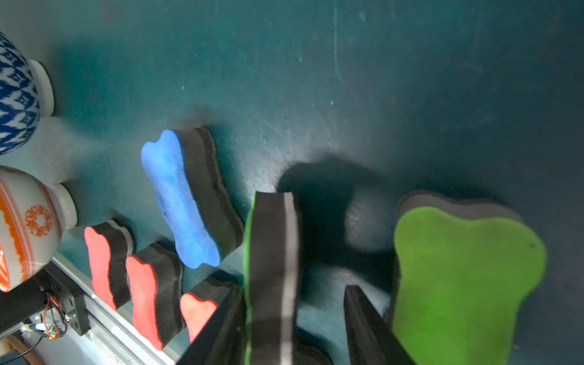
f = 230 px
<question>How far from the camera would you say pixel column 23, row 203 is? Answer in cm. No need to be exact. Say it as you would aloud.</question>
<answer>nineteen centimetres</answer>
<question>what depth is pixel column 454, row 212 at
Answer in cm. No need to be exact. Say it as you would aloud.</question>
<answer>seven centimetres</answer>
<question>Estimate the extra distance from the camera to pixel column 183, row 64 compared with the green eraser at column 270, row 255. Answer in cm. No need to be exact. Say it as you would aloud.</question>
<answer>four centimetres</answer>
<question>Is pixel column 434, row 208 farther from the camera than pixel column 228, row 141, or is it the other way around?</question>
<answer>pixel column 228, row 141</answer>
